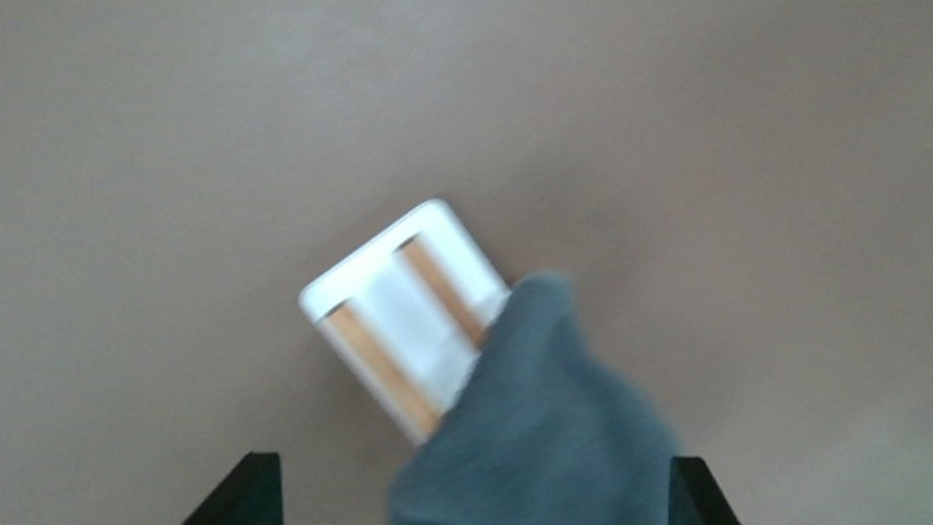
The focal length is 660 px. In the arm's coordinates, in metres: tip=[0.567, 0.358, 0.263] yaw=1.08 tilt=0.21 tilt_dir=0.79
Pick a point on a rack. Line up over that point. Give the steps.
Rack: at (397, 278)
Going straight down, the gripper lands at: (421, 258)
Error right in the picture ≈ -0.016 m
Error up in the picture ≈ -0.012 m
Picture right, in the arm's axes = (cos(yaw), sin(yaw)) = (cos(1.08), sin(1.08)) = (0.471, 0.882)
Picture up, in the arm's axes = (-sin(yaw), cos(yaw)) = (-0.882, 0.471)
Move = error right · picture right + error up · picture up = -0.016 · (0.471, 0.882) + (-0.012) · (-0.882, 0.471) = (0.003, -0.020) m
Goal = tip + move = (0.567, 0.358) + (0.003, -0.020) = (0.570, 0.338) m
Length of the move = √(0.003² + (-0.020)²) = 0.02022 m
Lined up before the move (within 0.02 m)? 0.02022 ≥ 0.02, so no
